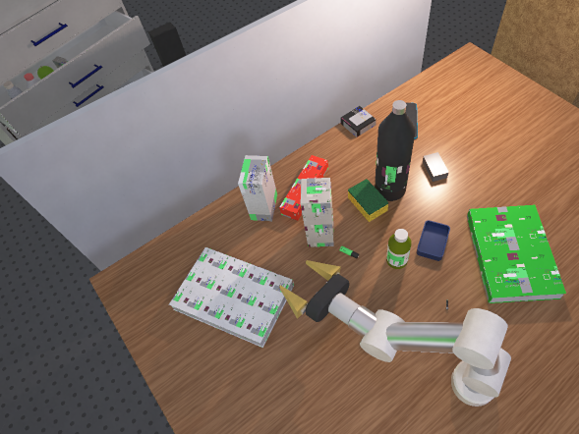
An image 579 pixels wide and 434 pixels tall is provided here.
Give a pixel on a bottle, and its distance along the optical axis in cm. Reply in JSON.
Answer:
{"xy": [394, 152], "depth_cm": 106.3}

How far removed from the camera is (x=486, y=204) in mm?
1185

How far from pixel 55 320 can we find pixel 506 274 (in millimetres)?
1705

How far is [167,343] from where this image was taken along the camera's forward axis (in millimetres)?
1087

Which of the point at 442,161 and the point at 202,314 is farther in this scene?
the point at 442,161

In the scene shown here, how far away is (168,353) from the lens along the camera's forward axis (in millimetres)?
1073

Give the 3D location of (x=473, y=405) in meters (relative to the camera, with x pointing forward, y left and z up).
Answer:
(0.910, -0.383, -0.392)

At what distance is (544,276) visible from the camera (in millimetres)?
1020

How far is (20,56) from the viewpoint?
1775 millimetres

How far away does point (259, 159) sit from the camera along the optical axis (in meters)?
1.146

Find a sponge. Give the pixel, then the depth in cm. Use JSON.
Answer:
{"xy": [368, 199], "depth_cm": 119.2}

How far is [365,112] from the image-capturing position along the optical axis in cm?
138.5

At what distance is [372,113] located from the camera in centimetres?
141.8

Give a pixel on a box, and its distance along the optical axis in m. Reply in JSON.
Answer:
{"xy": [318, 211], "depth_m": 1.040}

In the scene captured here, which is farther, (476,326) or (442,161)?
(442,161)

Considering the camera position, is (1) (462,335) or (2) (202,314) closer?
(1) (462,335)

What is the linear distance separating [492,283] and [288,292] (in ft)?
1.581

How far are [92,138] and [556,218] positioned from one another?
1215mm

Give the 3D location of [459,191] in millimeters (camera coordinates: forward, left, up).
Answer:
(1218, -470, 70)

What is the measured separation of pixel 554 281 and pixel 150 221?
1191 millimetres
